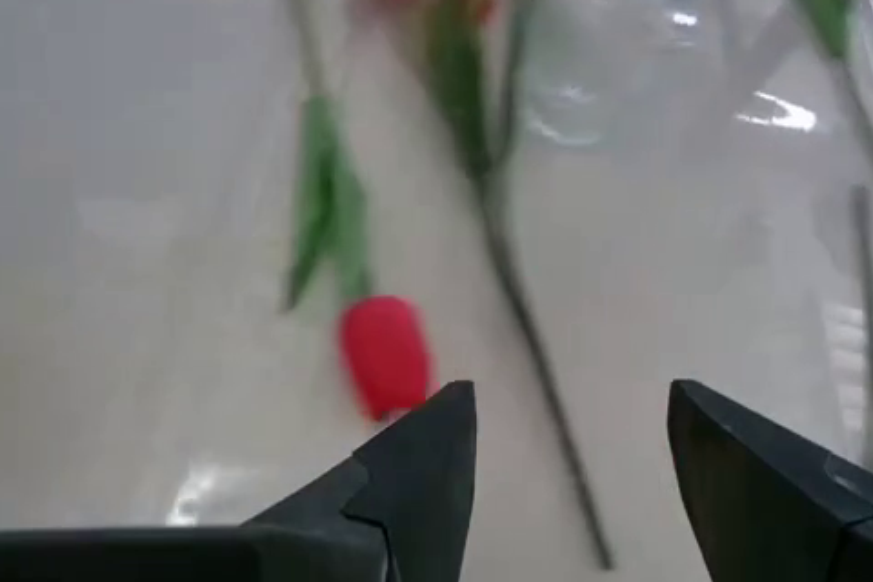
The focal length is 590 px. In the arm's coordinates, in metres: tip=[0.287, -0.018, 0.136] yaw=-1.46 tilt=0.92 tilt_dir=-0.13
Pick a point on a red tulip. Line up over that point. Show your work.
Red tulip: pixel (382, 355)
Where the gripper would land: (439, 531)
Offset right in the picture ≈ -0.031 m
Offset up in the picture ≈ 0.055 m
Picture right, in the arm's axes = (cos(yaw), sin(yaw)) = (cos(-1.46), sin(-1.46)) = (0.111, -0.994)
Picture up, in the arm's axes = (-sin(yaw), cos(yaw)) = (0.994, 0.111)
Move = offset right × picture right + offset up × picture up = -0.031 × (0.111, -0.994) + 0.055 × (0.994, 0.111) = (0.051, 0.037) m
Target = tip + move = (0.287, -0.018) + (0.051, 0.037) = (0.338, 0.019) m
Distance to move = √(0.051² + 0.037²) = 0.063 m
Already lined up (within 0.02 m)? 0.063 ≥ 0.02, so no
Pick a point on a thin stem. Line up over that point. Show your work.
Thin stem: pixel (548, 391)
Where the gripper would land: (439, 531)
Offset right in the picture ≈ 0.043 m
Offset up in the picture ≈ 0.060 m
Picture right, in the arm's axes = (cos(yaw), sin(yaw)) = (cos(-1.46), sin(-1.46)) = (0.111, -0.994)
Picture up, in the arm's axes = (-sin(yaw), cos(yaw)) = (0.994, 0.111)
Move = offset right × picture right + offset up × picture up = 0.043 × (0.111, -0.994) + 0.060 × (0.994, 0.111) = (0.064, -0.036) m
Target = tip + move = (0.287, -0.018) + (0.064, -0.036) = (0.351, -0.054) m
Distance to move = √(0.064² + (-0.036)²) = 0.073 m
Already lined up (within 0.02 m)? 0.073 ≥ 0.02, so no
